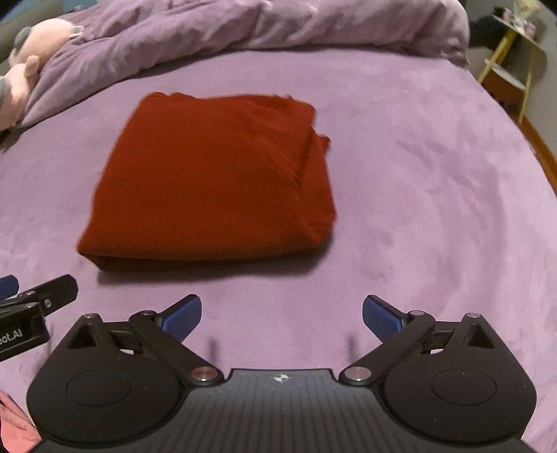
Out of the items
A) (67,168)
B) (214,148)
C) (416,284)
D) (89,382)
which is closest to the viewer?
(89,382)

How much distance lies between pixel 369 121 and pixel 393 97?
97 mm

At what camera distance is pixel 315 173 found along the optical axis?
228 mm

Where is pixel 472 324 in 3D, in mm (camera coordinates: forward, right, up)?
(73, 70, -33)

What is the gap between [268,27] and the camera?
426mm

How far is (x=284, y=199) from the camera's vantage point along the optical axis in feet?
0.638

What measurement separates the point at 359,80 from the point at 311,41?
19.3 centimetres

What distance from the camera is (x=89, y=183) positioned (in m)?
0.295

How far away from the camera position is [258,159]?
21.4 centimetres

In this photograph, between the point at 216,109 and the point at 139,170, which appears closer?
the point at 139,170

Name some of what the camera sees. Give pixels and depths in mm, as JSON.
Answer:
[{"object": "folded red garment", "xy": [212, 181], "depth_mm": 210}]

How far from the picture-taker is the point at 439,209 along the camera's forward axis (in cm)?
24.0

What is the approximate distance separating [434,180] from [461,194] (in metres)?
0.038

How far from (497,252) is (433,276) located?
9.3 cm

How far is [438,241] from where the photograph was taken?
0.718 ft

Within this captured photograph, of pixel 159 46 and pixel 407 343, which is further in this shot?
pixel 159 46

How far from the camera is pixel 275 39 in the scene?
44.7cm

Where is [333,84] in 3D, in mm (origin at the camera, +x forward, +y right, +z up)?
(374, 85, 251)
